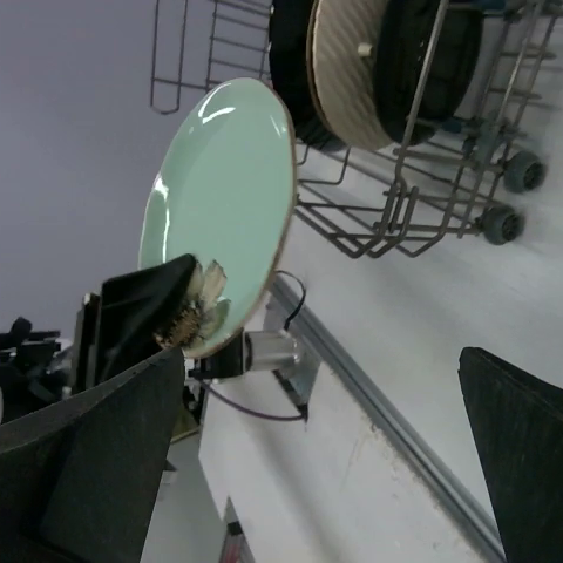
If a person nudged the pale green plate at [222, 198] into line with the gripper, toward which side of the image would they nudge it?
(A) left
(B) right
B

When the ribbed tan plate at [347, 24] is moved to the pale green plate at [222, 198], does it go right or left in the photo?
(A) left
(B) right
A

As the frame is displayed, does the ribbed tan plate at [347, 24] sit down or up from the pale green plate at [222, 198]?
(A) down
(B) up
B

